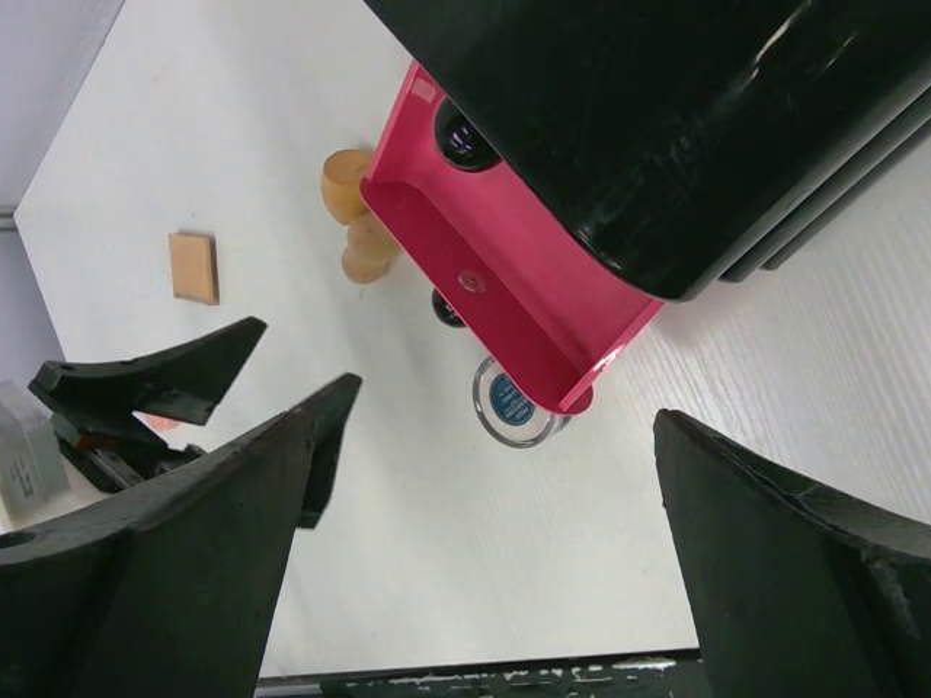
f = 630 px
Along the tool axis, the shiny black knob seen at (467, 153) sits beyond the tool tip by 4.5 inches.
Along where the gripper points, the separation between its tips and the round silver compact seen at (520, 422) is 5.3 inches.
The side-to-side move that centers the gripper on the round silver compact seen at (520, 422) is 1.0 inches right.
